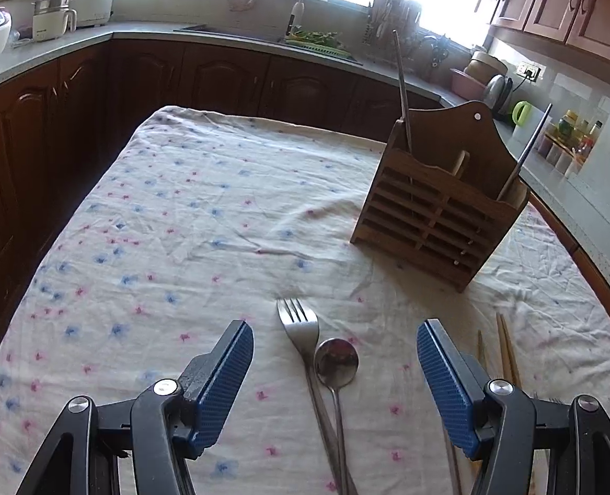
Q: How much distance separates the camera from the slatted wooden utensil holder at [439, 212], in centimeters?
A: 28.9
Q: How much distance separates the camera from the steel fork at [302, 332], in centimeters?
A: 23.0
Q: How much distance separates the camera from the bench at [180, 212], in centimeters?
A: 31.4
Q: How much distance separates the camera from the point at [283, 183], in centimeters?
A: 40.1
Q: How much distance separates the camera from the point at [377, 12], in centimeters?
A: 124.6
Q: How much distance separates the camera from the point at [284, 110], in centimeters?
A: 122.8
